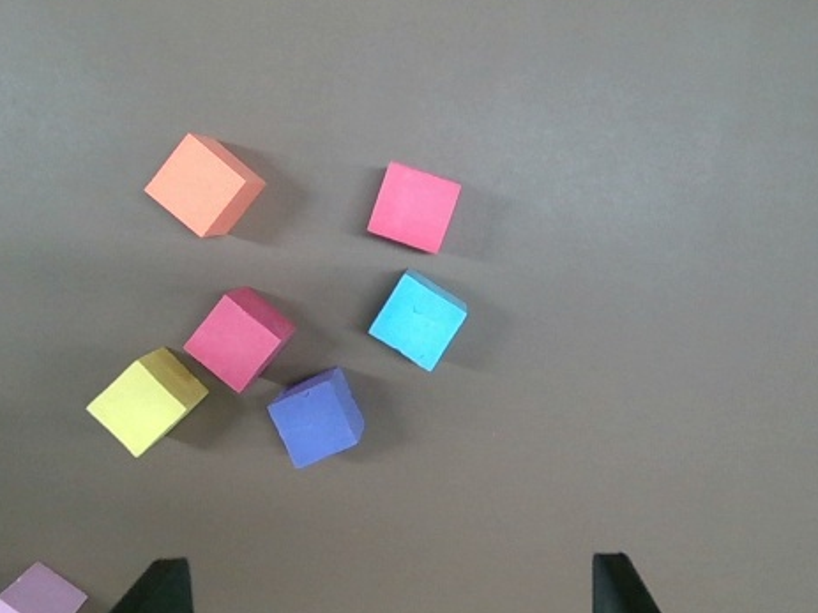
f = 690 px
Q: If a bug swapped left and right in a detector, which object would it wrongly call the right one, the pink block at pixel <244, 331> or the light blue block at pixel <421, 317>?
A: the pink block
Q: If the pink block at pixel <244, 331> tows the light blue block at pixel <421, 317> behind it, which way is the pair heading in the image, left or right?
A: left
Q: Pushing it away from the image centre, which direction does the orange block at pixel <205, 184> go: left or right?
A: left
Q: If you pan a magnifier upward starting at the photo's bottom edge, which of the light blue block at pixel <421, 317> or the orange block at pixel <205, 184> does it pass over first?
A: the light blue block
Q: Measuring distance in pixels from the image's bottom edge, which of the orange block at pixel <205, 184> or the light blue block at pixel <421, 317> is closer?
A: the light blue block
